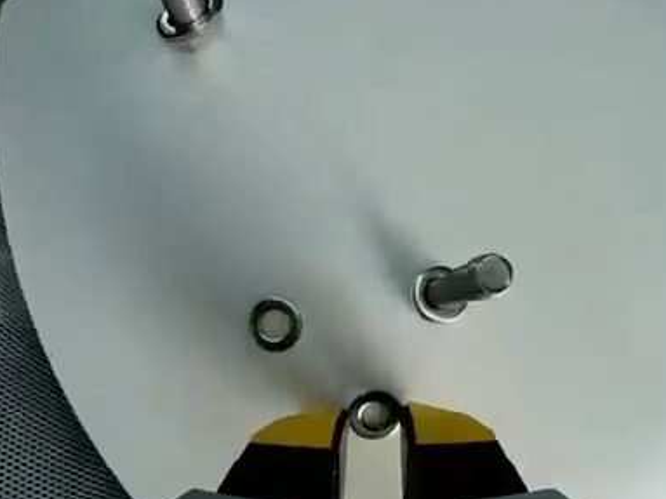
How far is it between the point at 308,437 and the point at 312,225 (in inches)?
2.96

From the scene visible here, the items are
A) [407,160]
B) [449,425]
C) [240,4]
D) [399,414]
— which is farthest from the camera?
[240,4]

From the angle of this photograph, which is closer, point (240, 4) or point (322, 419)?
point (322, 419)

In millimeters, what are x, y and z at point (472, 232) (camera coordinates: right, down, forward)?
(52, -6, 130)

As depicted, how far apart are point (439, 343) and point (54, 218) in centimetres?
18.3

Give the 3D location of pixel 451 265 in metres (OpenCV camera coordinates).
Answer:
(0.043, 0.006, 0.128)

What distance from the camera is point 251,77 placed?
0.490 ft

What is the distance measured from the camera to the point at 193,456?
0.390ft

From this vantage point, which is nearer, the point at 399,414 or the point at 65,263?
the point at 399,414

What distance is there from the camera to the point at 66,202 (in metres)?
0.14

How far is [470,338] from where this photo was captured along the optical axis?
0.401 ft

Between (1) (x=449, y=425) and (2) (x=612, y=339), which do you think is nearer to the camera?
(1) (x=449, y=425)

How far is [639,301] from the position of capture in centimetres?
11.9

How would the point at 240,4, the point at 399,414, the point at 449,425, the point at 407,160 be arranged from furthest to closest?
the point at 240,4 → the point at 407,160 → the point at 399,414 → the point at 449,425

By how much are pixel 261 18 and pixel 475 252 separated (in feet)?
0.50

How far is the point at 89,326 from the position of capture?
13.2 centimetres

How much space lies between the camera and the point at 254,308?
129 millimetres

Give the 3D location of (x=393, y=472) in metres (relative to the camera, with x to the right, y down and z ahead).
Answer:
(0.021, 0.080, 0.114)

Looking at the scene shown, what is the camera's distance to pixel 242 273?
0.433 ft

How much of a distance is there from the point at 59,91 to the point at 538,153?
259 mm

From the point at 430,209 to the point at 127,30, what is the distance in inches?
7.85

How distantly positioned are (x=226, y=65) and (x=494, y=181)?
13.0cm

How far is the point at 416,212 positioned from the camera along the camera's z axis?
133mm
